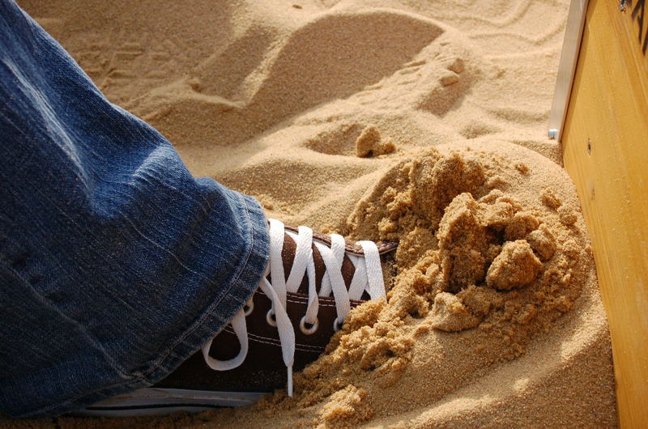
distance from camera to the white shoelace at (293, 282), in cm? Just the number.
52.3

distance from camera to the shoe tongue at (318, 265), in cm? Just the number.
53.7

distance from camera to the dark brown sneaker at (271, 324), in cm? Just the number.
51.1

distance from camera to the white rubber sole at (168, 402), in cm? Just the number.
51.4

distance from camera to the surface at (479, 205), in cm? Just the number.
51.9

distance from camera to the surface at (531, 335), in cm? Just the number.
48.8

